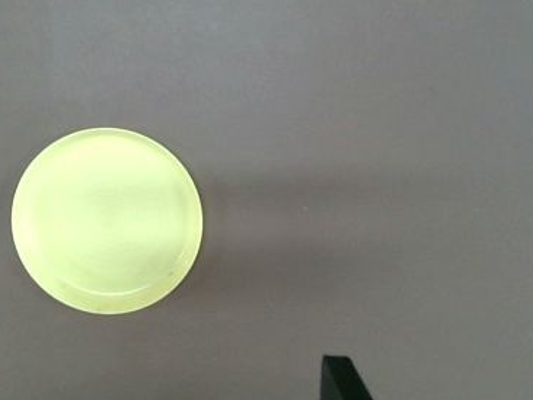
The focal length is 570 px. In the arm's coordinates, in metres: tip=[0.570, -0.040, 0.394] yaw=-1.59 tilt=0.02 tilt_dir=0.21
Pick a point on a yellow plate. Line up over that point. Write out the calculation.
Yellow plate: at (108, 217)
Where the gripper would land: (184, 183)
Gap right in the image ≈ -0.075 m
Gap up in the image ≈ -0.033 m
Image right, in the arm's axes = (cos(yaw), sin(yaw)) = (cos(-1.59), sin(-1.59)) = (-0.019, -1.000)
Image up, in the arm's axes = (-sin(yaw), cos(yaw)) = (1.000, -0.019)
Move = gap right × image right + gap up × image up = -0.075 × (-0.019, -1.000) + (-0.033) × (1.000, -0.019) = (-0.032, 0.076) m
Target = tip + move = (0.570, -0.040) + (-0.032, 0.076) = (0.538, 0.036) m
Length of the move = √((-0.032)² + 0.076²) = 0.082 m
Already lined up (within 0.02 m)? 0.082 ≥ 0.02, so no
